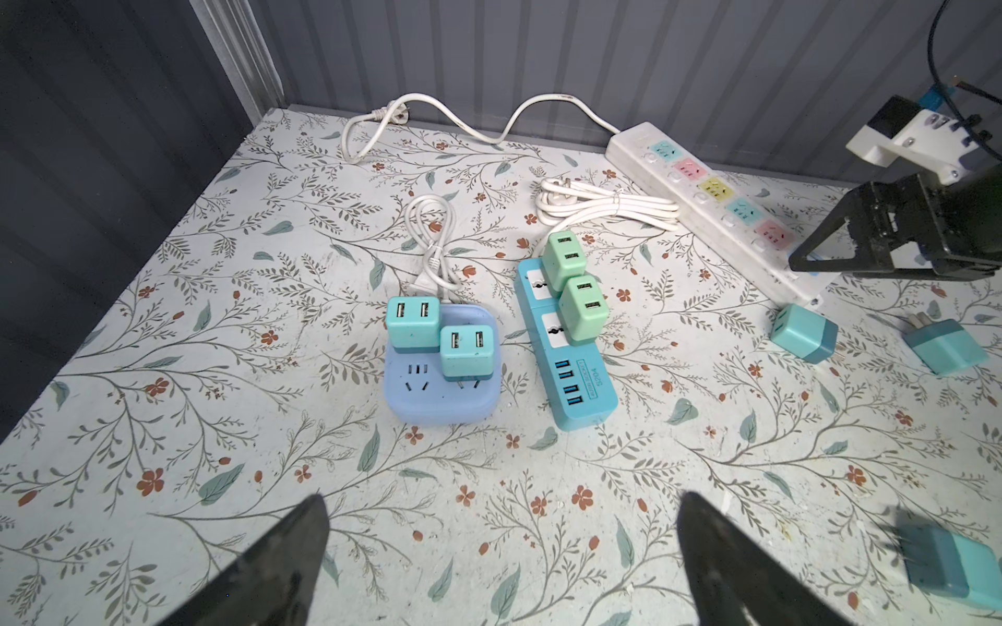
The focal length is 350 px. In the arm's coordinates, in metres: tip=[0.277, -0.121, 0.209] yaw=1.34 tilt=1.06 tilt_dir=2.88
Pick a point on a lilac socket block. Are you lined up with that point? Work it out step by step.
Lilac socket block: at (433, 400)
Where the gripper would land if it went straight down: (478, 549)
Error right in the image ≈ -0.039 m
Error up in the image ≈ 0.093 m
Image right, in the arm's axes = (cos(yaw), sin(yaw)) = (cos(1.34), sin(1.34)) = (0.229, 0.973)
Image up, in the arm's axes = (-sin(yaw), cos(yaw)) = (-0.973, 0.229)
Move = error right * image right + error up * image up = -0.039 * (0.229, 0.973) + 0.093 * (-0.973, 0.229) = (-0.099, -0.017) m
Goal = tip + move = (0.277, -0.121) + (-0.099, -0.017) = (0.178, -0.138) m
Distance to move = sqrt((-0.099)^2 + (-0.017)^2) = 0.100 m
Lined up (within 0.02 m)? 0.100 >= 0.02, so no
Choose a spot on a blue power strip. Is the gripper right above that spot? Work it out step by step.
Blue power strip: at (575, 390)
Where the gripper would land if it went straight down: (478, 549)
Error right in the image ≈ 0.077 m
Error up in the image ≈ 0.104 m
Image right, in the arm's axes = (cos(yaw), sin(yaw)) = (cos(1.34), sin(1.34)) = (0.229, 0.973)
Image up, in the arm's axes = (-sin(yaw), cos(yaw)) = (-0.973, 0.229)
Move = error right * image right + error up * image up = 0.077 * (0.229, 0.973) + 0.104 * (-0.973, 0.229) = (-0.084, 0.099) m
Goal = tip + move = (0.277, -0.121) + (-0.084, 0.099) = (0.193, -0.022) m
Distance to move = sqrt((-0.084)^2 + 0.099^2) = 0.130 m
Lined up (within 0.02 m)? 0.130 >= 0.02, so no
